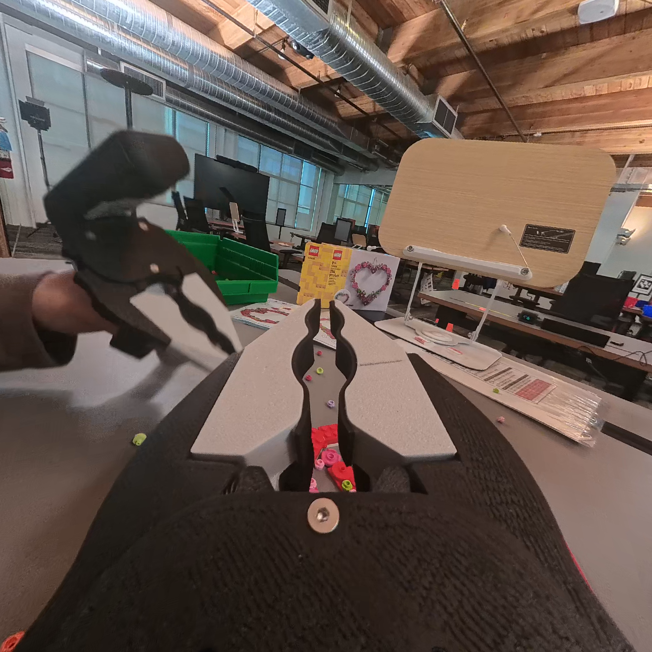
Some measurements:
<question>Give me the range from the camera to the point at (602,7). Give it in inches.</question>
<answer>I'd estimate 86.7 in.</answer>
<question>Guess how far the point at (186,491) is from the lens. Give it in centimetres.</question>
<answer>5.8 cm from the camera.</answer>
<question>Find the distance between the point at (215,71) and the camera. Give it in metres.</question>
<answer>The camera is 3.981 m from the point at (215,71).</answer>
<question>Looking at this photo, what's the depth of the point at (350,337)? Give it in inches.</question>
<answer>The depth is 4.1 in.</answer>
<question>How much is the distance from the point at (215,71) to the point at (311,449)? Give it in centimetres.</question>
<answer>~558.5 cm</answer>
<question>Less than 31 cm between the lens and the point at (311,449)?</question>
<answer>yes</answer>
